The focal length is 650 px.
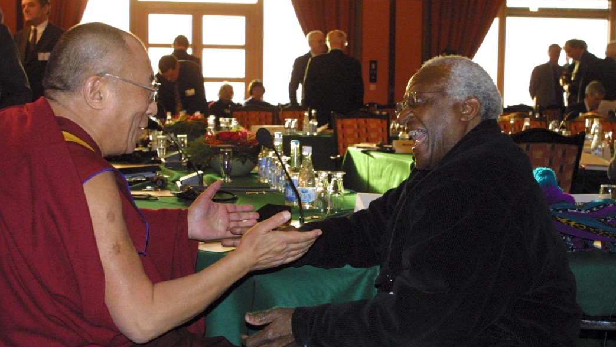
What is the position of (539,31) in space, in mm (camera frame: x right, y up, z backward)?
(3907, 2402, -11042)

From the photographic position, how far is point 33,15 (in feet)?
18.1

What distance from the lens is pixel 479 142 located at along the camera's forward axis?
1.58m

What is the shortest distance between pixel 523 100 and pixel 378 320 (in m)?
10.6

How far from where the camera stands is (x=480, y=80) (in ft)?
5.64

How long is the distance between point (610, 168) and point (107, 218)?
2.71 meters

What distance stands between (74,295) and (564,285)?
1.07 m

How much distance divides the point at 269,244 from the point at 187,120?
336 centimetres

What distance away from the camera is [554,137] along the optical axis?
338 centimetres

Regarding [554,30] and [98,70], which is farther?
[554,30]

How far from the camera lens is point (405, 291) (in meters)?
1.37

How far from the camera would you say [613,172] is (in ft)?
10.3

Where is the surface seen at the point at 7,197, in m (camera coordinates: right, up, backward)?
(-0.56, -0.04, -1.21)

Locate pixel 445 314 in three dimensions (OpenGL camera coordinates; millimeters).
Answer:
(277, -284, -1326)

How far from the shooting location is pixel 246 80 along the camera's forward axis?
10660 millimetres

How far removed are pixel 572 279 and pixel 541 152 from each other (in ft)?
6.43

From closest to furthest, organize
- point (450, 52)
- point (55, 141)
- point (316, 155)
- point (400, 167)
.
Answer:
point (55, 141) < point (400, 167) < point (316, 155) < point (450, 52)

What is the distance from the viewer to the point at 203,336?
5.82 ft

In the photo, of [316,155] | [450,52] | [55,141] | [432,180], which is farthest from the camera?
[450,52]

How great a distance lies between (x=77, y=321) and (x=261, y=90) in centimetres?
811

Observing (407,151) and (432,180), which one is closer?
(432,180)

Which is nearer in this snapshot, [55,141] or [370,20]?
[55,141]

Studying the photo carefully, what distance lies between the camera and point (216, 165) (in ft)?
11.6
